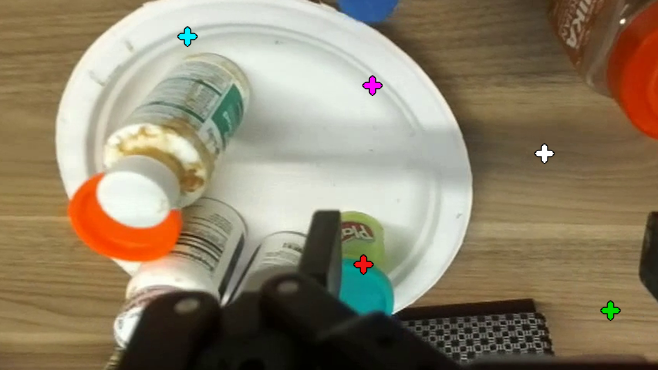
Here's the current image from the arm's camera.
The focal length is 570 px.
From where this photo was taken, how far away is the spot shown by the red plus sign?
28.7 cm
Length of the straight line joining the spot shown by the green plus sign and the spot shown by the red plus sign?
17.9 cm
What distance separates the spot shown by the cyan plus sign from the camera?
26.5 cm
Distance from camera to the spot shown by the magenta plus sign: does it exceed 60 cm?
no
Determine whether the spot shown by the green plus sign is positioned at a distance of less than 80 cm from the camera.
yes
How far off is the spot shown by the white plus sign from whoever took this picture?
29.2 cm
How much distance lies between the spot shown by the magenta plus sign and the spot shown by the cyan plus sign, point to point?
8.9 cm
